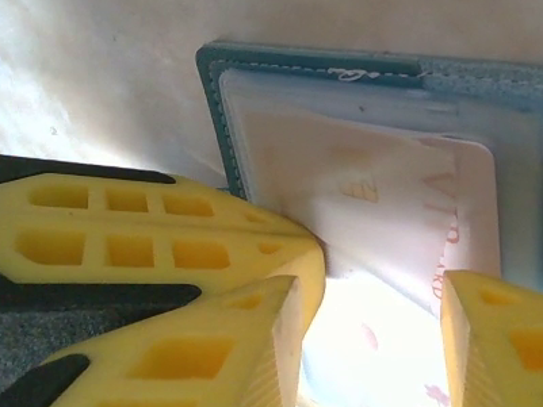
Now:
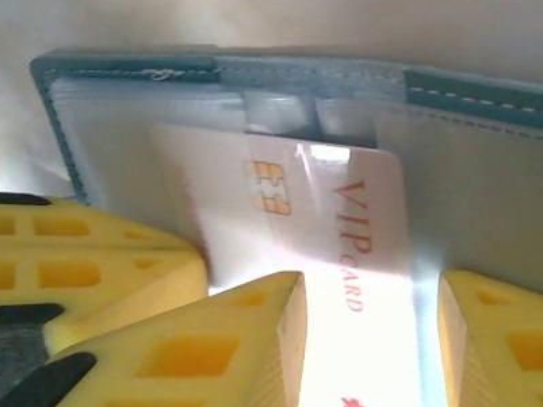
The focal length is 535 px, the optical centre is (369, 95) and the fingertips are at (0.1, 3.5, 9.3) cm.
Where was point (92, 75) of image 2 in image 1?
[267, 69]
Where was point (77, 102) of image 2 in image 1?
[247, 95]
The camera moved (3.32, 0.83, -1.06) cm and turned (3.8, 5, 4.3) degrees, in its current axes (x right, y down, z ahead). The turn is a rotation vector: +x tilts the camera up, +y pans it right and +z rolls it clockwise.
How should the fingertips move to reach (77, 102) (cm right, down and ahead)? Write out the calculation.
Match in image 1: (247, 95)
Lens distortion: small
Corrected for the turn = (247, 95) rotated by (-3.8, -5, -4.3) degrees = (198, 142)
Disparity in x = 198 − 77 = 121 px
Pixels from centre = 198 − 369 = -171 px
Depth = (focal length × move right − pixels from centre × move ahead) / disparity = (535 × 3.32 − (-171) × (-1.06)) / 121 = (1776.2 − 181.26) / 121 = 1594.94 / 121 = 13.2 cm
Right of the camera = (x − centre x) × depth / focal length = (77 − 369) × 13.2 / 535 = -7.2 cm
Down from the camera = (y − centre y) × depth / focal length = (102 − 95) × 13.2 / 535 = 0.2 cm
From the fingertips = (right, down, depth) − fingertips = (-7.2, 0.2, 13.2) − (0.1, 3.5, 9.3) = (-7.3, -3.3, 3.9) cm
If I closed now, would that point be between the fingertips? no
